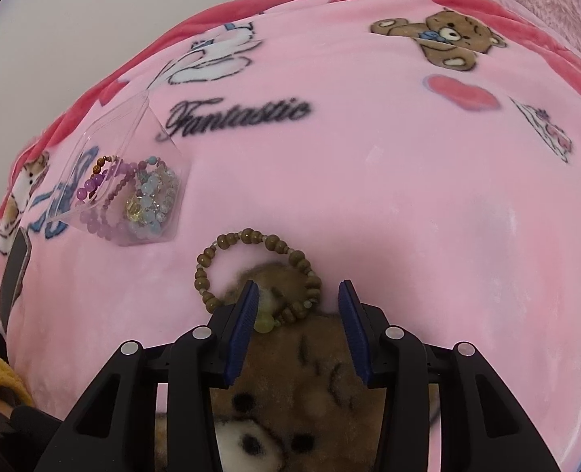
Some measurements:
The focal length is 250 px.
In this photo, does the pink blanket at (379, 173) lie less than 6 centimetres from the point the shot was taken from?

no

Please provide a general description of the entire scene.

A beaded bracelet lies on a pink fabric printed with teddy bears, a heart and the word "Fantastic". To the left stands a transparent container holding more beaded items in several colours. The dark fingers of a gripper extend into view from the bottom of the photo.

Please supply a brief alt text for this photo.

Gripper above a beaded bracelet on pink fabric

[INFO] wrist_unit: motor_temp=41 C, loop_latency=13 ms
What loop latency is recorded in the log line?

13 ms

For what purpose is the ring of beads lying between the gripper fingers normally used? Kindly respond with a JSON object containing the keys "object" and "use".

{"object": "beaded bracelet", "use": "worn around the wrist as jewellery"}

